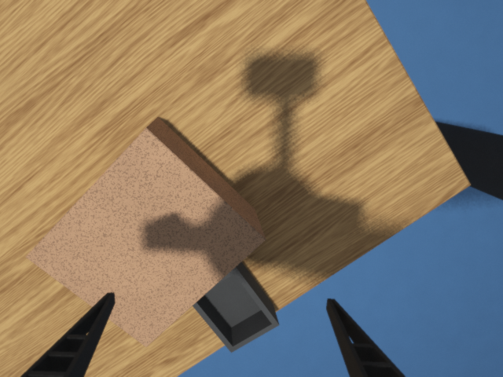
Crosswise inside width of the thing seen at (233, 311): 48 mm
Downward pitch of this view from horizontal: 71°
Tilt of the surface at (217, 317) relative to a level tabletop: 89°
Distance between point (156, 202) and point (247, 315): 190 mm
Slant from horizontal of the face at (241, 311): 0°
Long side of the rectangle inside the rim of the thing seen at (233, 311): 70 mm
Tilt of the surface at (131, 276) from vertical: 90°
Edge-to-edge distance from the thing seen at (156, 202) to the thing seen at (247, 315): 6 mm
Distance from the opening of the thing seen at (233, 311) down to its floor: 29 mm
